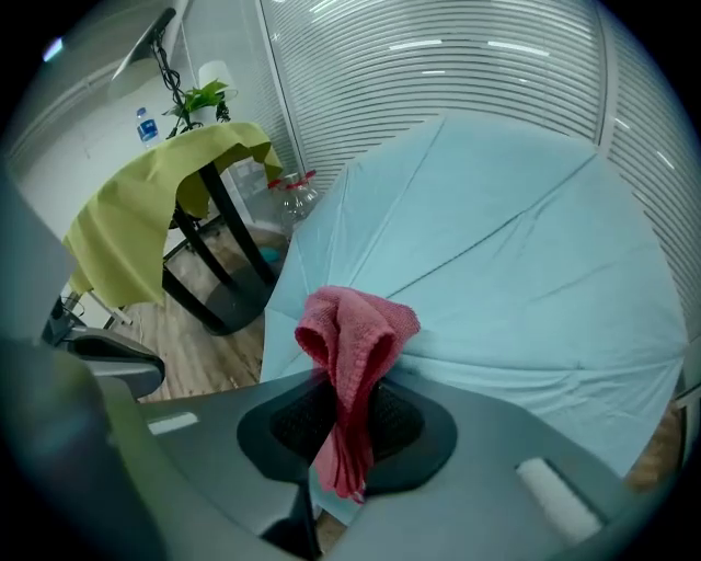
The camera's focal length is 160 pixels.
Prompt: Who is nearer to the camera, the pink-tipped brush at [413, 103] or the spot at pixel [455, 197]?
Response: I don't see the pink-tipped brush anywhere in the frame.

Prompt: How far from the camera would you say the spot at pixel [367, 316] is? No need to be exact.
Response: Looks like 9 centimeters.

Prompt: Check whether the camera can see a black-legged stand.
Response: Yes.

